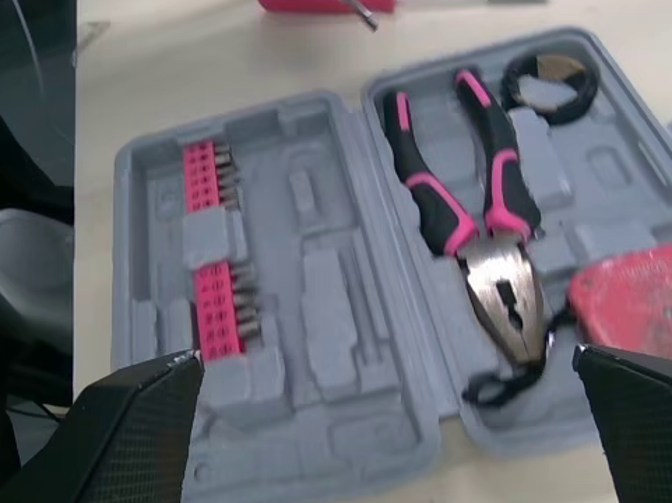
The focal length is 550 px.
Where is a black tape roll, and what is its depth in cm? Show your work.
Pixel: (549, 66)
Edge pixels: (505, 70), (592, 101)
Apparent span = sqrt((592 - 505)^2 + (101 - 70)^2) = 92 px
Physical span: about 4.4 cm
Distance = focal length * physical span / apparent span = 550 * 4.4 / 92 = 26.3 cm
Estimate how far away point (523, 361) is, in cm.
19.9
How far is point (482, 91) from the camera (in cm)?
25.7
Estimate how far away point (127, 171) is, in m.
0.271
